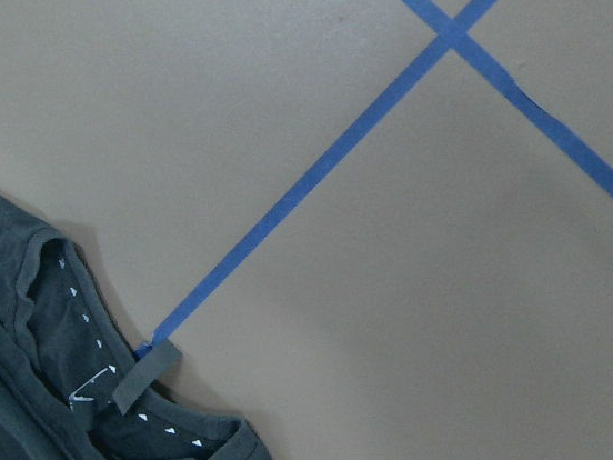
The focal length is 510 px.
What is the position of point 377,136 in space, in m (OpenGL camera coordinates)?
(0.040, 0.053, -0.291)

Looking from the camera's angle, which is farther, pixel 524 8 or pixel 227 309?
pixel 227 309

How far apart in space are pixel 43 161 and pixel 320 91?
0.648 ft

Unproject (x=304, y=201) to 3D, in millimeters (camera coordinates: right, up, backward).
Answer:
(-1, 17, -303)

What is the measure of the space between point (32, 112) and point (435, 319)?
0.978ft

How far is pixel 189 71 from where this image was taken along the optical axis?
12.59 inches

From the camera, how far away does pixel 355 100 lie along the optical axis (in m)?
0.293

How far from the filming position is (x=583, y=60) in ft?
0.855

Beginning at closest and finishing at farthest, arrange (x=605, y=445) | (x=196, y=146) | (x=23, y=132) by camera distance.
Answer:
(x=605, y=445), (x=196, y=146), (x=23, y=132)

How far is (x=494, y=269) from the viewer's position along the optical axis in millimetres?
277

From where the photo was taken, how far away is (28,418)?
14.29 inches

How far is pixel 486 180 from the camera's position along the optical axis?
0.904 feet

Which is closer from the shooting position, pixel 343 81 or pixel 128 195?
pixel 343 81

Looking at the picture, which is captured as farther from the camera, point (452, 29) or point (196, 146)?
point (196, 146)

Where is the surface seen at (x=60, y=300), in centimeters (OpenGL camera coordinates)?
(-17.1, -4.9, -35.1)

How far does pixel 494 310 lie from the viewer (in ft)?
0.910

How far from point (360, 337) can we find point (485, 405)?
0.247 ft

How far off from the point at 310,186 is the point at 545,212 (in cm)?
12.6

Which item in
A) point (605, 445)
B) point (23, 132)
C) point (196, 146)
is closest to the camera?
point (605, 445)

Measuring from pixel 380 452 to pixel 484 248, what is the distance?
0.430 ft

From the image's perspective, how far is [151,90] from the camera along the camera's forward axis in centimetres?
32.6

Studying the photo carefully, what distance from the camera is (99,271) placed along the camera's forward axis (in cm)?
33.9

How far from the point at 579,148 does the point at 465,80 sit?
0.066 metres
